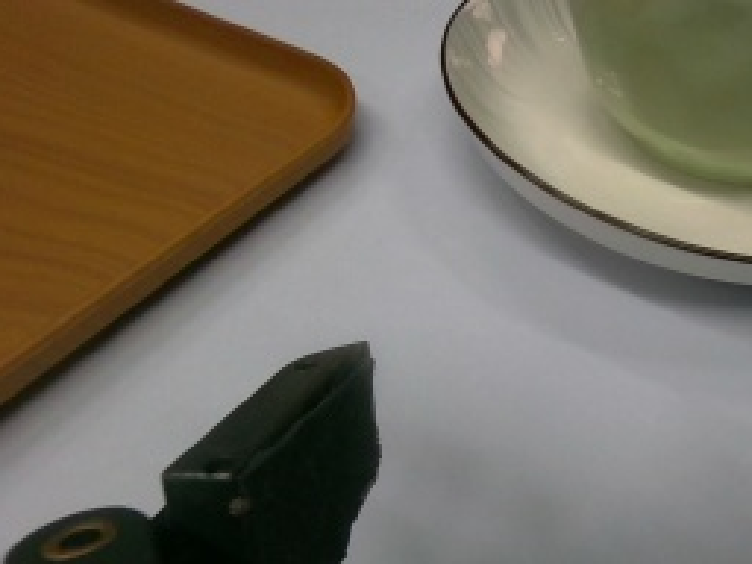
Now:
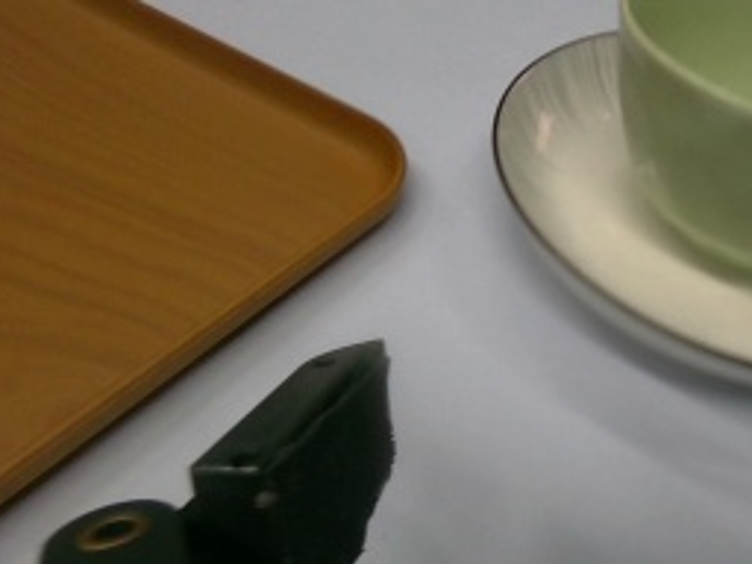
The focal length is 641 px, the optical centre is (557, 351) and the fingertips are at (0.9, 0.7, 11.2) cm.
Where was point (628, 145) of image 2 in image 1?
[586, 66]
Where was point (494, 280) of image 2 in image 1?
[457, 208]
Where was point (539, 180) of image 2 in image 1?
[496, 107]
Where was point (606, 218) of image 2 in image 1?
[570, 142]
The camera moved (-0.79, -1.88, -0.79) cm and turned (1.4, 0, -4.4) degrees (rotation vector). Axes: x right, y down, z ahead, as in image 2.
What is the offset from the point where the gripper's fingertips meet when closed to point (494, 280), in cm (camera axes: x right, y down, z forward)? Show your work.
In image 1: (457, 208)
Lens distortion: small
Corrected for the turn = (457, 208) rotated by (-1.4, 0, 4.4) degrees = (468, 217)
Shift in y = 217 - 280 = -63 px
Pixels from centre = 217 - 351 = -134 px
Depth = (focal length × move down - pixels from centre × move ahead) / shift = (641 × (-1.88) - (-134) × (-0.79)) / (-63) = (-1205.08 - 105.86) / (-63) = -1310.94 / (-63) = 20.8 cm
Right of the camera = (x - centre x) × depth / focal length = (494 - 557) × 20.8 / 641 = -2.0 cm
Down from the camera = (y - centre y) × depth / focal length = (280 - 351) × 20.8 / 641 = -2.3 cm
From the fingertips = (right, down, depth) - fingertips = (-2.0, -2.3, 20.8) - (0.9, 0.7, 11.2) = (-2.9, -3.0, 9.6) cm
Between the fingers? no
